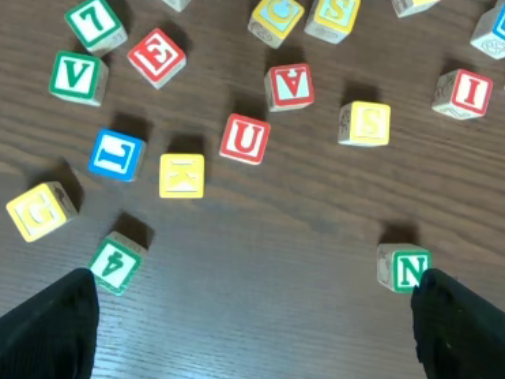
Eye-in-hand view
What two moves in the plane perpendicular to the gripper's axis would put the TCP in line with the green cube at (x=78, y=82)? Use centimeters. The alignment correction needed for the green cube at (x=78, y=82) in the gripper's own frame is 12.0 cm left and 2.7 cm down.
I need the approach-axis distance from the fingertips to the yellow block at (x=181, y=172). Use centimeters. Still 19.5 cm.
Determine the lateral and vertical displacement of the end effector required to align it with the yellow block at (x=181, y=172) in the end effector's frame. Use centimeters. Move the gripper 4.9 cm left and 8.5 cm down.
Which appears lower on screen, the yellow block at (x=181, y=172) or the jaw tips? In the photo, the jaw tips appear lower than the yellow block at (x=181, y=172).
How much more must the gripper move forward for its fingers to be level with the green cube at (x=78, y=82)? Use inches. It's 8.6 in.
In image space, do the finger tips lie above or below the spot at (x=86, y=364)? In the shot, the finger tips are above the spot at (x=86, y=364).
